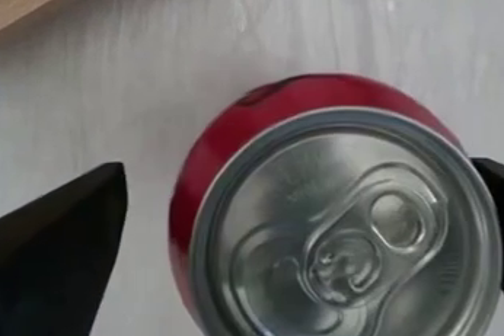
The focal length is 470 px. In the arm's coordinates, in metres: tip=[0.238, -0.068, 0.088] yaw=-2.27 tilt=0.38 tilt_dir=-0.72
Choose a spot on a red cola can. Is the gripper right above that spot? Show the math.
Red cola can: at (334, 220)
Going straight down, the gripper lands at: (294, 189)
Gap right in the image ≈ 0.004 m
Gap up in the image ≈ -0.002 m
Image right, in the arm's axes = (cos(yaw), sin(yaw)) = (cos(-2.27), sin(-2.27)) = (-0.644, -0.765)
Image up, in the arm's axes = (-sin(yaw), cos(yaw)) = (0.765, -0.644)
Move = gap right × image right + gap up × image up = 0.004 × (-0.644, -0.765) + (-0.002) × (0.765, -0.644) = (-0.004, -0.002) m
Target = tip + move = (0.238, -0.068) + (-0.004, -0.002) = (0.234, -0.070) m
Distance to move = √((-0.004)² + (-0.002)²) = 0.004 m
Lined up (within 0.02 m)? 0.004 < 0.02, so yes
